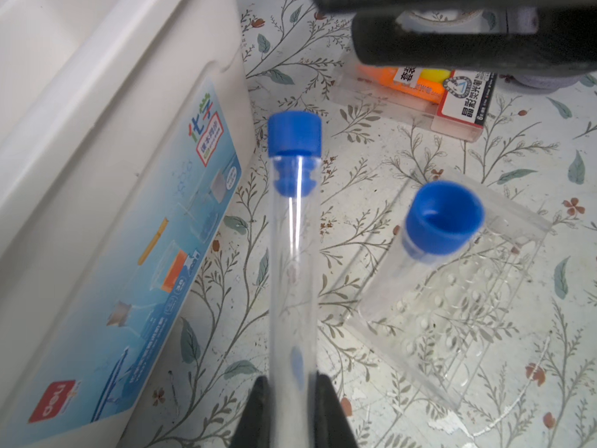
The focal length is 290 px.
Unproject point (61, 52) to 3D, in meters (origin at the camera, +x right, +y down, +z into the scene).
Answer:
(-0.218, -0.147, 0.263)

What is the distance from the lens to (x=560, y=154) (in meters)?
0.256

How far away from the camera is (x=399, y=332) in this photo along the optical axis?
21.3 centimetres

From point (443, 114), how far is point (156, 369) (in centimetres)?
30.4

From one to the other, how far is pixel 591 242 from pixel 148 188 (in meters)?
0.309

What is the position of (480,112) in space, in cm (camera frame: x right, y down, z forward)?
(15.7, -9.0, 25.8)

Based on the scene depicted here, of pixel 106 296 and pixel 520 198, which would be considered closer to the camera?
pixel 106 296

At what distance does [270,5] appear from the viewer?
0.361 metres

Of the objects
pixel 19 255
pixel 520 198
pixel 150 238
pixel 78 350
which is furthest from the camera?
pixel 520 198

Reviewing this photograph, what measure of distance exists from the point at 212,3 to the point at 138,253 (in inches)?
4.90

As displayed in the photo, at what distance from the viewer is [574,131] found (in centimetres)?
26.3

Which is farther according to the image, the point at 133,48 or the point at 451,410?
the point at 451,410

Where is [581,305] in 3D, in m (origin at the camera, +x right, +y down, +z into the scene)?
(0.200, 0.054, 0.212)

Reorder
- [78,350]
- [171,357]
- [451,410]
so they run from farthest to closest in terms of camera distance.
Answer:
1. [171,357]
2. [451,410]
3. [78,350]

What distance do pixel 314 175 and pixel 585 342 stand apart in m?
0.243

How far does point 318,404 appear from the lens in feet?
0.259

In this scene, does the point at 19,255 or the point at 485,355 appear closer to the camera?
the point at 19,255

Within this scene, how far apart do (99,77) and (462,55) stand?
0.385ft

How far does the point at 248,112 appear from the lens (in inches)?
9.23

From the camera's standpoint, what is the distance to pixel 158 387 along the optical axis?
0.695 ft

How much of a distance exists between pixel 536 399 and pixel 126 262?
10.24 inches

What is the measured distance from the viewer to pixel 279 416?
0.083 metres

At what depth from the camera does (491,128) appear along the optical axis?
10.69 inches
